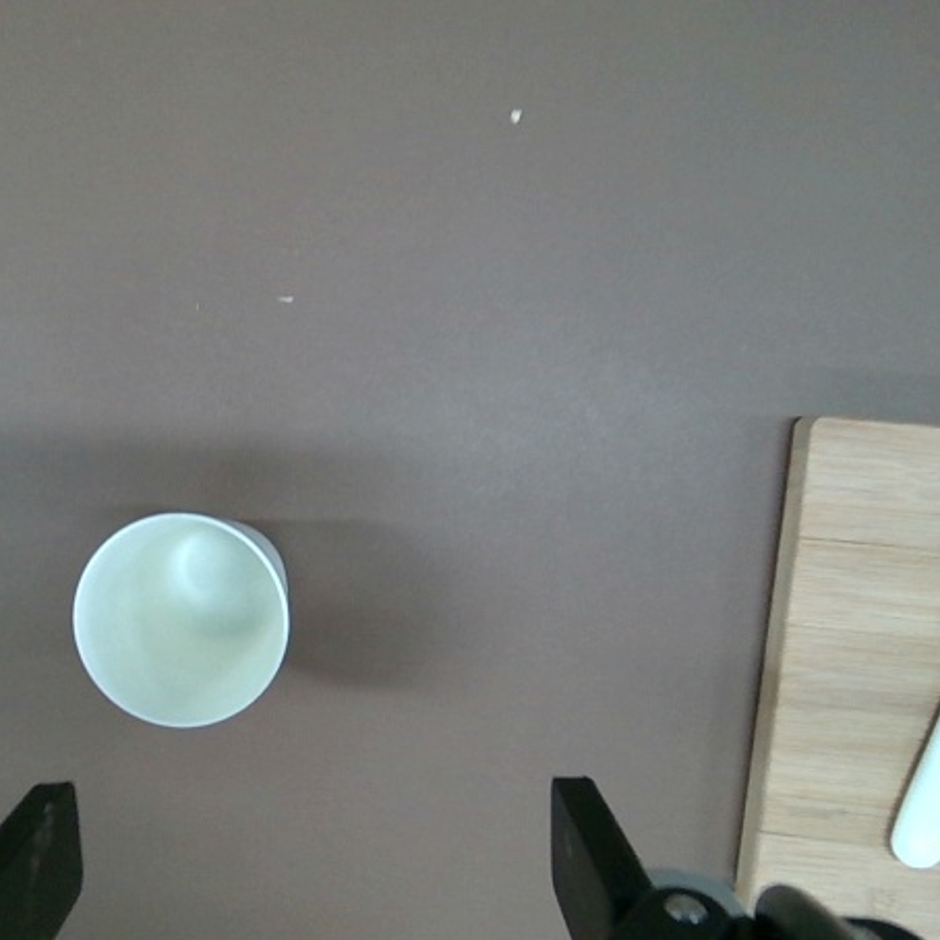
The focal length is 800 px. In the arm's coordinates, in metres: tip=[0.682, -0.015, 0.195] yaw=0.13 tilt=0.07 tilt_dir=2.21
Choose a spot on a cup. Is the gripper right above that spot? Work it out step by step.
Cup: at (181, 605)
Where the gripper would land: (354, 610)
Error right in the image ≈ -0.077 m
Error up in the image ≈ 0.004 m
Image right, in the arm's axes = (cos(yaw), sin(yaw)) = (cos(0.13), sin(0.13)) = (0.992, 0.130)
Image up, in the arm's axes = (-sin(yaw), cos(yaw)) = (-0.130, 0.992)
Move = error right · image right + error up · image up = -0.077 · (0.992, 0.130) + 0.004 · (-0.130, 0.992) = (-0.077, -0.006) m
Goal = tip + move = (0.682, -0.015) + (-0.077, -0.006) = (0.605, -0.021) m
Length of the move = √((-0.077)² + (-0.006)²) = 0.077 m
Lined up (within 0.02 m)? 0.077 ≥ 0.02, so no
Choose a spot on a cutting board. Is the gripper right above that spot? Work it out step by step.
Cutting board: at (893, 506)
Where the gripper would land: (354, 610)
Error right in the image ≈ 0.230 m
Error up in the image ≈ 0.046 m
Image right, in the arm's axes = (cos(yaw), sin(yaw)) = (cos(0.13), sin(0.13)) = (0.992, 0.130)
Image up, in the arm's axes = (-sin(yaw), cos(yaw)) = (-0.130, 0.992)
Move = error right · image right + error up · image up = 0.230 · (0.992, 0.130) + 0.046 · (-0.130, 0.992) = (0.222, 0.076) m
Goal = tip + move = (0.682, -0.015) + (0.222, 0.076) = (0.904, 0.061) m
Length of the move = √(0.222² + 0.076²) = 0.235 m
Lined up (within 0.02 m)? 0.235 ≥ 0.02, so no
